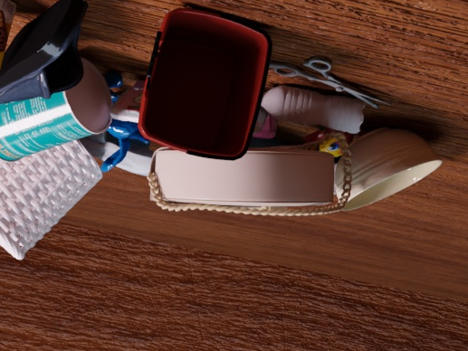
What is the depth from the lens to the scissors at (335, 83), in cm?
98.4
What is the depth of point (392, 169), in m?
1.09
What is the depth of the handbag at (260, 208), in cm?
103.9
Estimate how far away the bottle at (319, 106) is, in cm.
103.4
